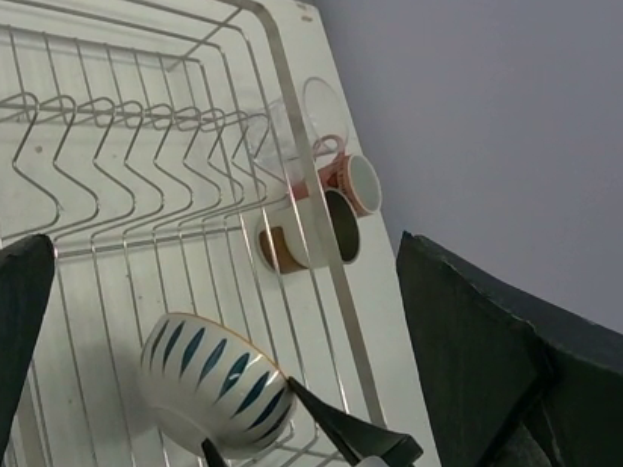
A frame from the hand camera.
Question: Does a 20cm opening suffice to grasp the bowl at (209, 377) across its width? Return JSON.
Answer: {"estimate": true}

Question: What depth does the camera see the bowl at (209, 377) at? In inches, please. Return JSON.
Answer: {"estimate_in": 13.5}

